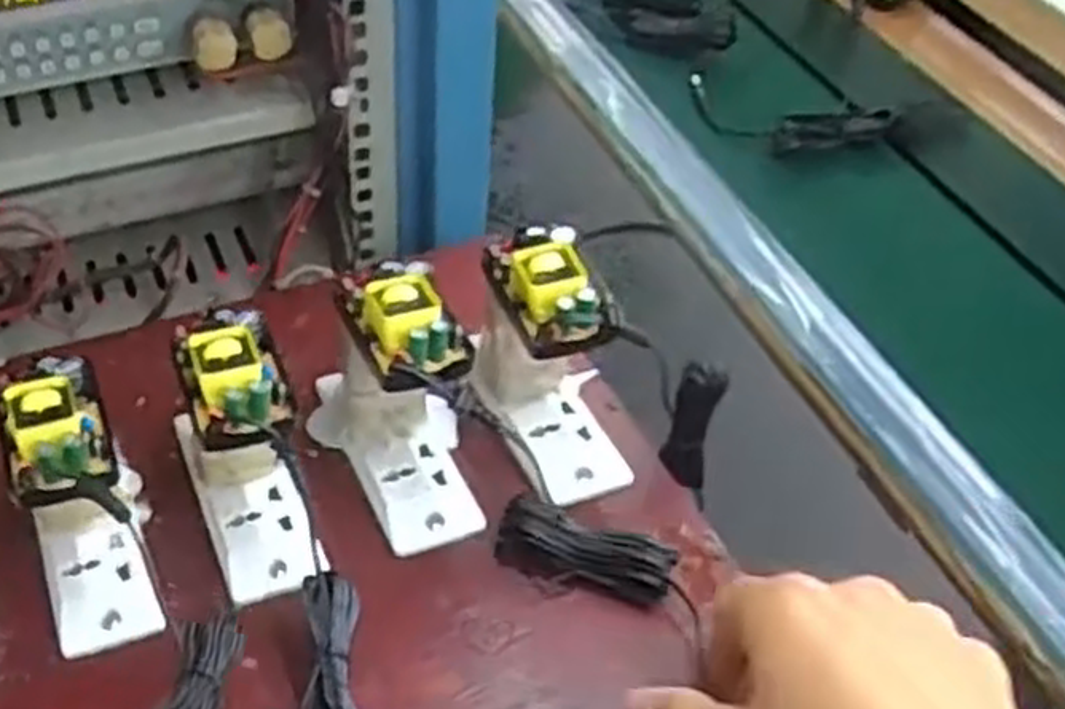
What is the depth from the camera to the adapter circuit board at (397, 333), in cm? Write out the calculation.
Edge pixels: (376, 264), (445, 383)
Physical size across the line of sight ≈ 5.8 cm
Size in the image = √((445 − 376)² + (383 − 264)²) = 138 px
Focal length ≈ 1160 px
Distance = focal length × physical size ÷ size in the image = 1160 × 5.8 ÷ 138 = 48.8 cm
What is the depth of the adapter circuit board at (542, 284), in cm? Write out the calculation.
Edge pixels: (515, 230), (585, 351)
Physical size across the line of sight ≈ 6.1 cm
Size in the image = √((585 − 515)² + (351 − 230)²) = 140 px
Distance = focal length × physical size ÷ size in the image = 1160 × 6.1 ÷ 140 = 50.5 cm
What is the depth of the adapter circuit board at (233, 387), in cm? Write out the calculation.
Edge pixels: (210, 310), (253, 444)
Physical size across the line of sight ≈ 5.7 cm
Size in the image = √((253 − 210)² + (444 − 310)²) = 141 px
Distance = focal length × physical size ÷ size in the image = 1160 × 5.7 ÷ 141 = 46.9 cm
